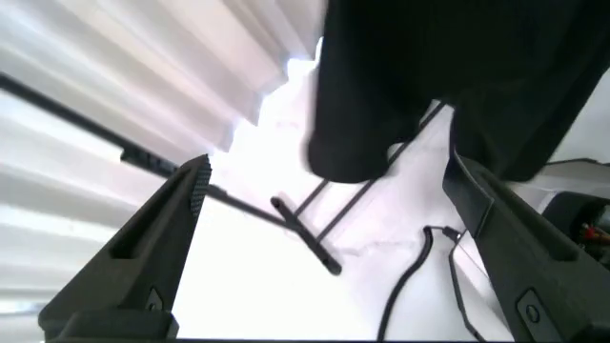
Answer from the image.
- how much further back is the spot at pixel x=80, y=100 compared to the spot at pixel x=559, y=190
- 36.5 cm
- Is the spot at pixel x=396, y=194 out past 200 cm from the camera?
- nope
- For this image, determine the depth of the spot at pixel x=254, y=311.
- 109.9 cm
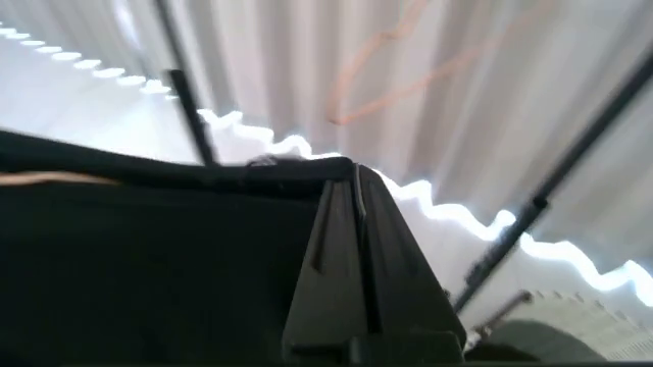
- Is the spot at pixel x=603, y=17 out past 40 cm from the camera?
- yep
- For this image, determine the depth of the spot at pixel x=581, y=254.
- 123.1 cm
